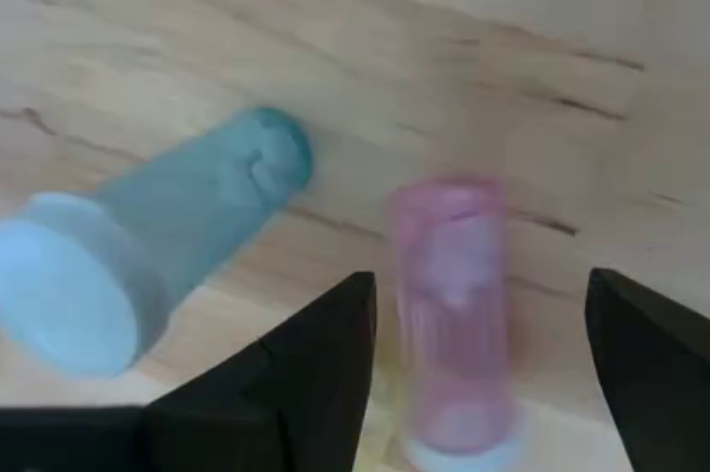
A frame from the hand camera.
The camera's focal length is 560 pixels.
which way sideways does the white cap at (69, 283) need to go in the picture to line up with the gripper?
right

left or right: which way does the pink bottle go to reach the white cap at (69, 283)?
left

Is the white cap at (69, 283) farther from the camera than the pink bottle? Answer farther if so, closer if not.
closer

Which way in the image, up or down, should the robot move the white cap at (69, 283) to put it at the pink bottle?
down

